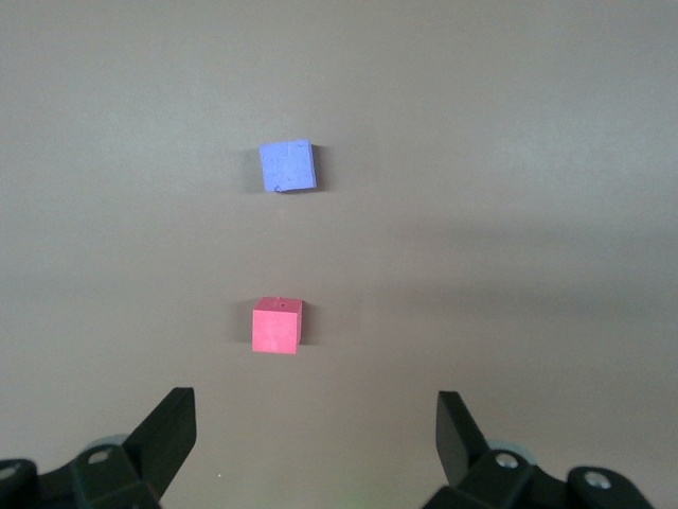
> Starting from the red-pink cube at 277,317, which way in the image do you go to reach the purple-blue cube at 286,159: up or down?
Up.
> In this photo, is the red-pink cube at 277,317 on the right or the left side of the gripper?
Left.
> How should the gripper move laterally to line up with the purple-blue cube at 286,159: to the right or to the left?
Left.
> Would the gripper's fingertips be past the purple-blue cube at 286,159 after a 10 in push forward?
No.
